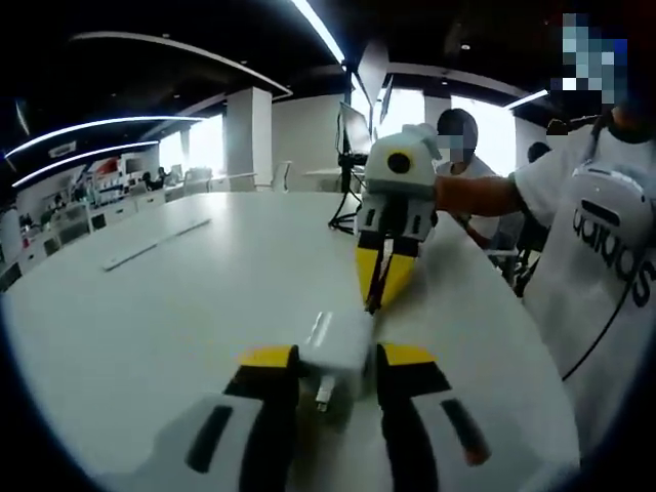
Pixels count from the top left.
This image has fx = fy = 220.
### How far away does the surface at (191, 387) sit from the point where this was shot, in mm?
It's about 95 mm away.

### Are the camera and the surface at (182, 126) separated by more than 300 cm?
yes

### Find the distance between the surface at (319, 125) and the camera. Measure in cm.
It's 456.5 cm away.

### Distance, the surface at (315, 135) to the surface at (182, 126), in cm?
They're about 442.1 cm apart.

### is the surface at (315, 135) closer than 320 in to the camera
yes

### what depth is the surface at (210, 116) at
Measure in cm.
459.2 cm from the camera.

